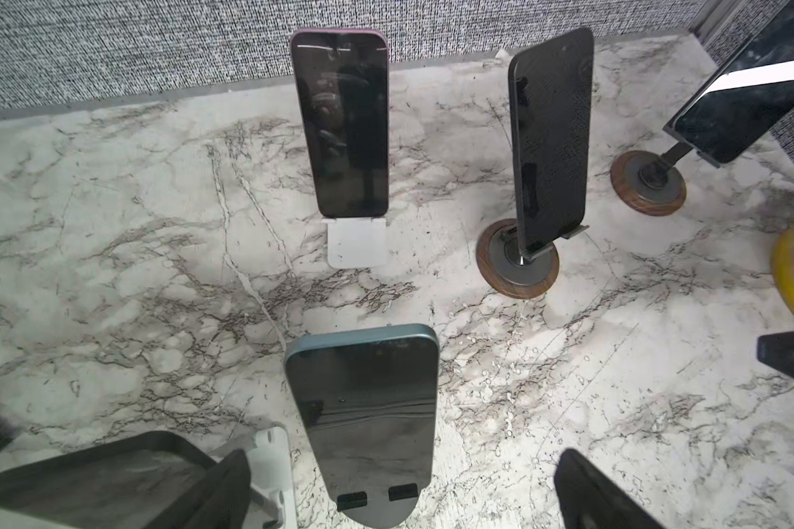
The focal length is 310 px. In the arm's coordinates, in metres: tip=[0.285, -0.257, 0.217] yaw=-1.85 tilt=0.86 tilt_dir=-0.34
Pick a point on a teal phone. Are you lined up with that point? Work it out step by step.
Teal phone: at (365, 409)
Where the gripper would land, going straight down: (386, 449)
Error right in the image ≈ -0.012 m
Error up in the image ≈ 0.020 m
Image right, in the arm's axes = (cos(yaw), sin(yaw)) = (cos(-1.85), sin(-1.85)) = (-0.276, -0.961)
Image up, in the arm's axes = (-sin(yaw), cos(yaw)) = (0.961, -0.276)
Move = error right * image right + error up * image up = -0.012 * (-0.276, -0.961) + 0.020 * (0.961, -0.276) = (0.023, 0.006) m
Target = tip + move = (0.285, -0.257) + (0.023, 0.006) = (0.308, -0.251) m
Length of the move = sqrt(0.023^2 + 0.006^2) = 0.024 m
Lined up (within 0.02 m)? 0.024 >= 0.02, so no
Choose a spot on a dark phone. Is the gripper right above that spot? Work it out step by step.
Dark phone: at (97, 477)
Where the gripper would land, going straight down: (386, 449)
Error right in the image ≈ -0.120 m
Error up in the image ≈ -0.005 m
Image right, in the arm's axes = (cos(yaw), sin(yaw)) = (cos(-1.85), sin(-1.85)) = (-0.276, -0.961)
Image up, in the arm's axes = (-sin(yaw), cos(yaw)) = (0.961, -0.276)
Move = error right * image right + error up * image up = -0.120 * (-0.276, -0.961) + (-0.005) * (0.961, -0.276) = (0.028, 0.117) m
Target = tip + move = (0.285, -0.257) + (0.028, 0.117) = (0.313, -0.140) m
Length of the move = sqrt(0.028^2 + 0.117^2) = 0.120 m
Lined up (within 0.02 m)? 0.120 >= 0.02, so no
